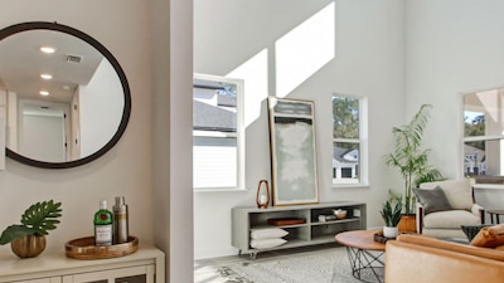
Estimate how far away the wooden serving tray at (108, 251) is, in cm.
182.0
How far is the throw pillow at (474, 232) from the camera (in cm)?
255.1
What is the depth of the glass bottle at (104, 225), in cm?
186.6
